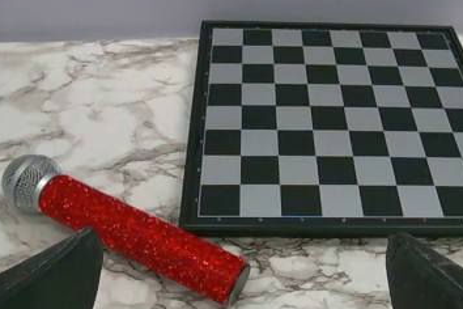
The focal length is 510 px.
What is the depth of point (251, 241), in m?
0.447
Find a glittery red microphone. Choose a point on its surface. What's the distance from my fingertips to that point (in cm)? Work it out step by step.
Where the fingertips would meet: at (241, 246), depth: about 14.9 cm
Glittery red microphone: at (34, 182), depth: about 42.8 cm
Ahead = object depth - fingertip depth = 42.8 - 14.9 = 27.9 cm
Right of the fingertips: about -18.6 cm
Down from the fingertips: about -1.8 cm
Straight-line distance = sqrt(ahead^2 + right^2 + down^2) = sqrt(27.9^2 + (-18.6)^2 + (-1.8)^2) = 33.6 cm
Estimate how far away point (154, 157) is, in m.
0.509
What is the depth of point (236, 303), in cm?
40.9
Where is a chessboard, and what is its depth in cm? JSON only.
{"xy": [334, 130], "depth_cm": 51.3}
